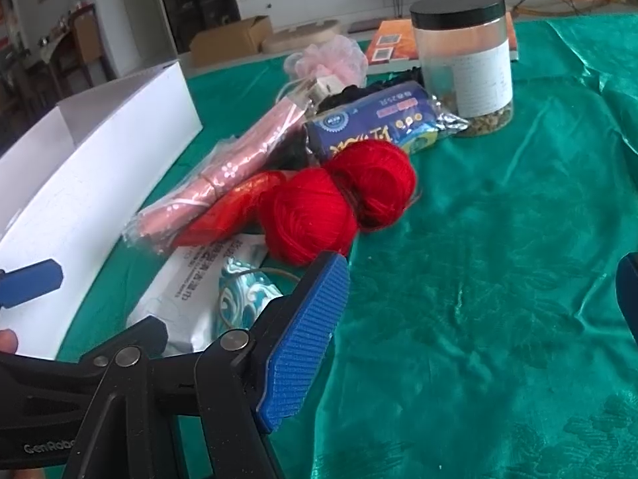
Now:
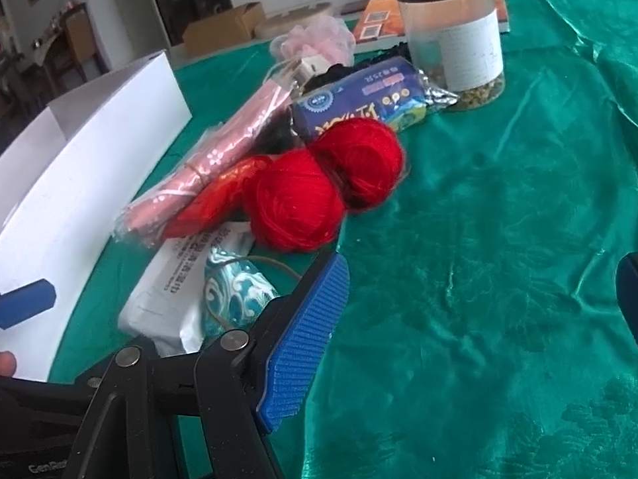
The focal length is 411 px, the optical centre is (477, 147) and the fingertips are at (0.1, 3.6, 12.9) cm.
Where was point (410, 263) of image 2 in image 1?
[420, 282]
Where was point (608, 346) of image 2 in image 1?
[608, 364]
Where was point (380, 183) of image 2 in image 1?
[393, 204]
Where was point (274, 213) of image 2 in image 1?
[290, 229]
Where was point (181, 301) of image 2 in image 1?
[192, 309]
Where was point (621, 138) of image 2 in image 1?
[624, 167]
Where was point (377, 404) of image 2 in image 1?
[386, 414]
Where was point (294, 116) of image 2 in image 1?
[310, 135]
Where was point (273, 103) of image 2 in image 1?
[288, 121]
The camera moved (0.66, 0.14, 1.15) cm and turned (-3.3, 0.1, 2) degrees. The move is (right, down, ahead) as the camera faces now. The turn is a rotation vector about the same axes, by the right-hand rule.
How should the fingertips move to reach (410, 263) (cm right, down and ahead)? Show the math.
Match in image 1: (420, 282)
Lens distortion: small
Without the rotation = (420, 282) rotated by (3.3, -0.1, -2) degrees = (425, 258)
Disparity in x = 425 - 410 = 15 px
Pixels from centre = 425 - 477 = -52 px
Depth = (focal length × move right - pixels from centre × move ahead) / disparity = (411 × 0.66 - (-52) × 1.15) / 15 = (271.26 - (-59.8)) / 15 = 331.06 / 15 = 22.1 cm
Right of the camera ≈ -3.7 cm
Down from the camera ≈ 6.5 cm
From the fingertips = (right, down, depth) - fingertips = (-3.7, 6.5, 22.1) - (0.1, 3.6, 12.9) = (-3.8, 2.9, 9.2) cm
Between the fingers? no
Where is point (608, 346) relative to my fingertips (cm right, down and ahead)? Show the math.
Match in image 1: (608, 364)
Lens distortion: too large to triangulate
Depth ≈ 16.8 cm
Right of the camera ≈ 6.1 cm
Down from the camera ≈ 9.2 cm
From the fingertips = (right, down, depth) - fingertips = (6.1, 9.2, 16.8) - (0.1, 3.6, 12.9) = (6.0, 5.6, 3.9) cm
Between the fingers? no
